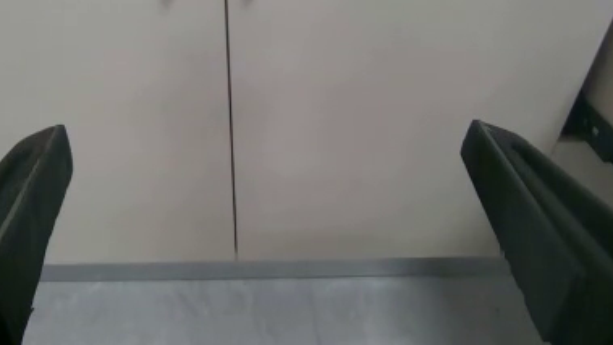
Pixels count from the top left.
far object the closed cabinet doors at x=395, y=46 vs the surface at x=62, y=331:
surface at x=62, y=331
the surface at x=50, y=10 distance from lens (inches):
19.9
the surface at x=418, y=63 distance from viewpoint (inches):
24.0
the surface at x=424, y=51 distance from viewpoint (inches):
23.6
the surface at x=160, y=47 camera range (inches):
21.8
